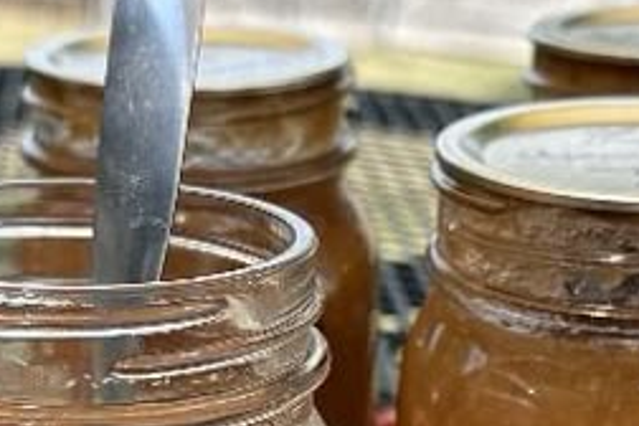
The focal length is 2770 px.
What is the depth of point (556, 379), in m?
0.458
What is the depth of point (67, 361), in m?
0.407
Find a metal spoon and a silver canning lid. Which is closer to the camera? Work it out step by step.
Metal spoon: pixel (143, 155), depth ≈ 42.6 cm
Silver canning lid: pixel (216, 59), depth ≈ 56.3 cm
Depths: 42.6 < 56.3
Closer to the camera: metal spoon
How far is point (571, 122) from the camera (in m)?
0.496
